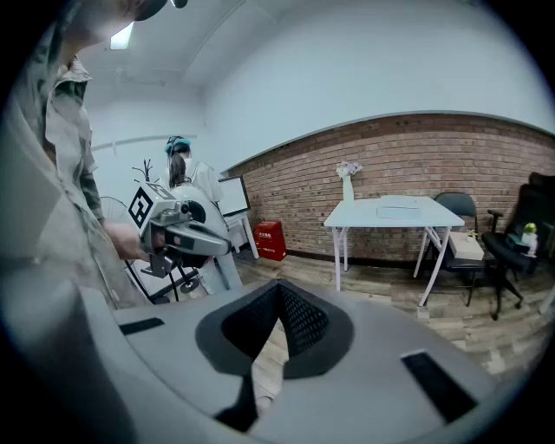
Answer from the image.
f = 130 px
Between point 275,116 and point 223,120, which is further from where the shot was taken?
Point 223,120, I'd say.

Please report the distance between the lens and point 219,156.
Estimated at 196cm.

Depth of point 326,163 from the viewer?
124cm, roughly.

